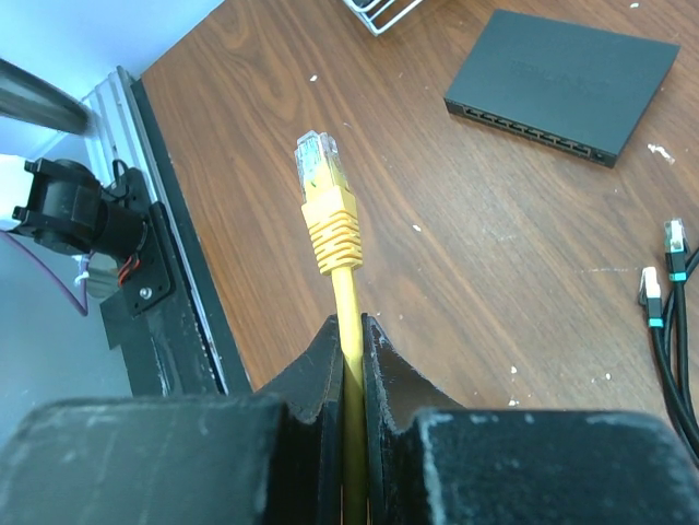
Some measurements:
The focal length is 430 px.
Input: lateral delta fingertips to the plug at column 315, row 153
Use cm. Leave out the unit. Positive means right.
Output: -1.1
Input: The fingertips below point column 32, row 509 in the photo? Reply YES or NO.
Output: NO
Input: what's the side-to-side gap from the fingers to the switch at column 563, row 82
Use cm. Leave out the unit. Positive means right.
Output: 17.5
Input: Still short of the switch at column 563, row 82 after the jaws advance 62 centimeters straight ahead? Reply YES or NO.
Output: NO
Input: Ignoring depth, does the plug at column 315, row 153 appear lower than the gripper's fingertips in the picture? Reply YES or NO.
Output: NO
